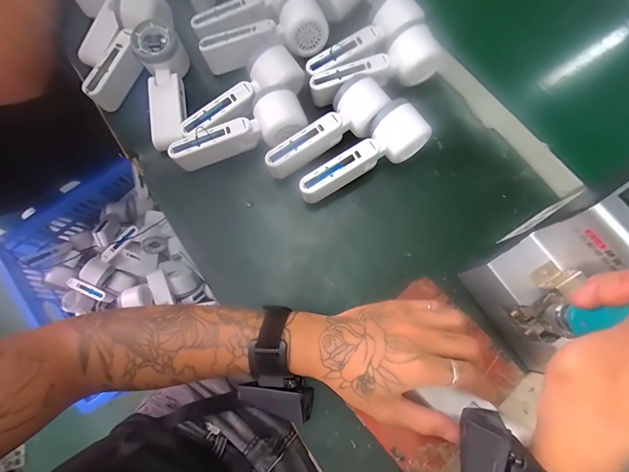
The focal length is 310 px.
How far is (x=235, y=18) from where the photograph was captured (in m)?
0.413

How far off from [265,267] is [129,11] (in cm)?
36.5

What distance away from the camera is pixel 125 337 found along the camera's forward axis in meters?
0.285

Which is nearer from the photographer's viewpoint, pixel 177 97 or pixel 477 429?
pixel 477 429

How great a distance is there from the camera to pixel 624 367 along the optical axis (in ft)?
0.527

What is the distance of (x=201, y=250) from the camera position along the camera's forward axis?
414mm

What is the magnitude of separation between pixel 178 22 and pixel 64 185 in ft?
1.660

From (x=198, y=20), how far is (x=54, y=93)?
24.9cm

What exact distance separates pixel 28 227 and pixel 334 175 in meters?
0.755

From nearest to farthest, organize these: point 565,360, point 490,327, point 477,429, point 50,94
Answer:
point 565,360 < point 477,429 < point 490,327 < point 50,94

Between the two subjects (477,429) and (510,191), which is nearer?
(477,429)

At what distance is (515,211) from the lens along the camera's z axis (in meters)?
0.377

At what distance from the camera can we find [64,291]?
2.427 feet

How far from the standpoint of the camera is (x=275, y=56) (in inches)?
14.85

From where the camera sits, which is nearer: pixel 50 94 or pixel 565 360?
pixel 565 360

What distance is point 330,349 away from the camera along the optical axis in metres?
0.272

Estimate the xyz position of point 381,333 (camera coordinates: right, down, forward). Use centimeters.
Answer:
(5.7, 8.3, 26.7)

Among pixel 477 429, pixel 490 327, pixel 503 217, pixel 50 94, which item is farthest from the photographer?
pixel 50 94

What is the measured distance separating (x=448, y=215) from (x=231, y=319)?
280 mm

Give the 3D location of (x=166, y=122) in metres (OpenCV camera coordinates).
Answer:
(-0.179, -0.136, 0.378)

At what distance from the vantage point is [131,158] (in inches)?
16.10

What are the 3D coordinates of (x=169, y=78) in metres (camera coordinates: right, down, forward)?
(-0.182, -0.197, 0.393)

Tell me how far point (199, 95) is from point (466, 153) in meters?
0.362
